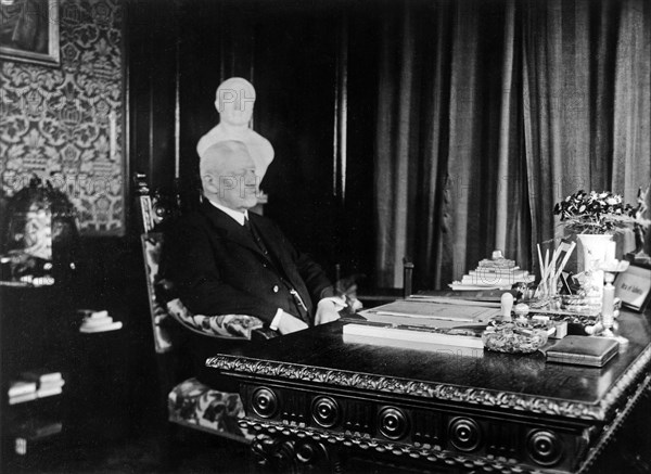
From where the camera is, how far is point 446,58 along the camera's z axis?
3.51 metres

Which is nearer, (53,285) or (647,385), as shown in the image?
(647,385)

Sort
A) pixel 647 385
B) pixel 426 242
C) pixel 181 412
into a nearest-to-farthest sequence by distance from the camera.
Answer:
pixel 647 385 → pixel 181 412 → pixel 426 242

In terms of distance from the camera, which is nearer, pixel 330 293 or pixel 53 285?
pixel 53 285

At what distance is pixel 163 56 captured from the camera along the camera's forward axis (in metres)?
3.70

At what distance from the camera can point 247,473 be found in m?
3.34

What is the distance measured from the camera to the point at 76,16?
3383 mm

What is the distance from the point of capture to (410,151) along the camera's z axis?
3.72m

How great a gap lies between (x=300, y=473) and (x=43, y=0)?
2593mm

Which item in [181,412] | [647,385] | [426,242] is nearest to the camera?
[647,385]

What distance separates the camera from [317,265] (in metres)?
3.99

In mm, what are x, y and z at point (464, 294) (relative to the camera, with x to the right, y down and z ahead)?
(507, 209, 2535)

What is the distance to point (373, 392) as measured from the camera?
5.33ft

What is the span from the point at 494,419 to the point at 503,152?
6.52 ft

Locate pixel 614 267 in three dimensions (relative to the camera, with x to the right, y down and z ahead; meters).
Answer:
(1.05, 0.11, 2.53)

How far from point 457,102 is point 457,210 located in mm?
540

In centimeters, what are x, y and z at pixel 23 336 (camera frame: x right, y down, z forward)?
(-136, 45, 314)

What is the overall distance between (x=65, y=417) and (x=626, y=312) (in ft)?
8.17

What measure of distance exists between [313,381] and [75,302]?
6.52ft

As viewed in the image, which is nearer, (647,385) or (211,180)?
(647,385)

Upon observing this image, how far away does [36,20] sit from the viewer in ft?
10.6

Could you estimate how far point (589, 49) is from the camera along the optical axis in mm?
2967

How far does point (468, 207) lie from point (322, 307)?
36.9 inches
